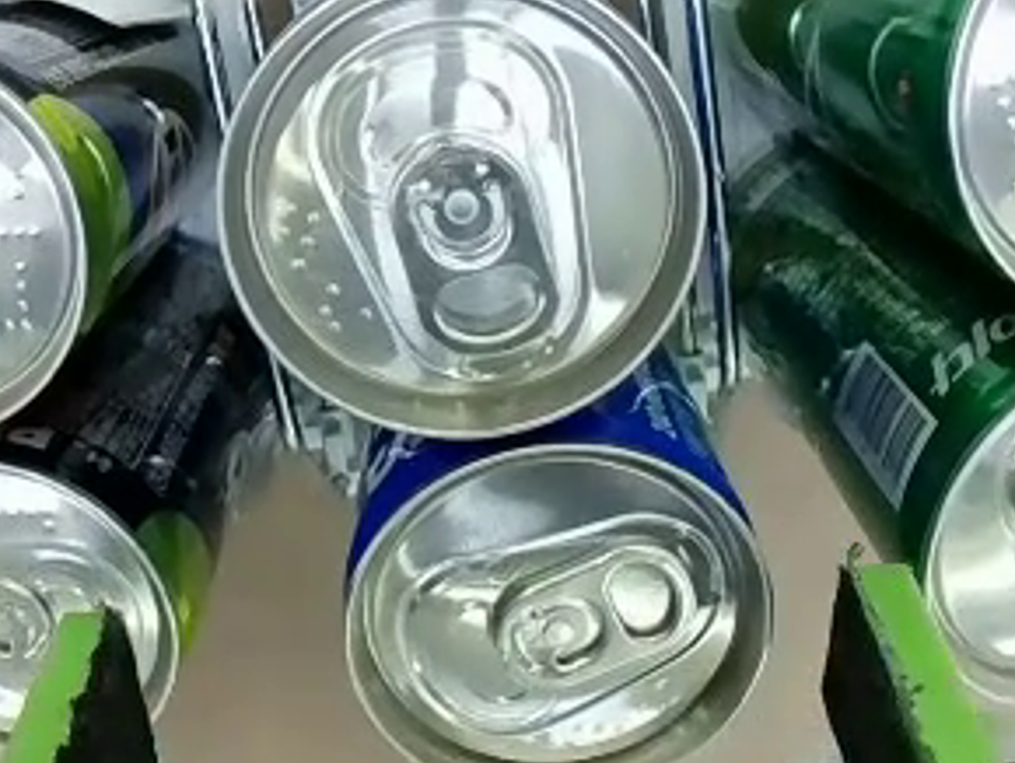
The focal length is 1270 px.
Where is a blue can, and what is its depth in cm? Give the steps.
Position in the image: (554, 614)
Edge pixels: (346, 655), (754, 541)
Size in pixels = √((754 - 346)² + (655 - 541)²) = 424 px
Actual size ≈ 5.0 cm
Depth = focal length · actual size / size in pixels = 1270 · 5.0 / 424 = 15.0 cm
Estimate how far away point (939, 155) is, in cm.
13.0
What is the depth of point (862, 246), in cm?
19.3
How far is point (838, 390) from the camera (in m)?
0.18
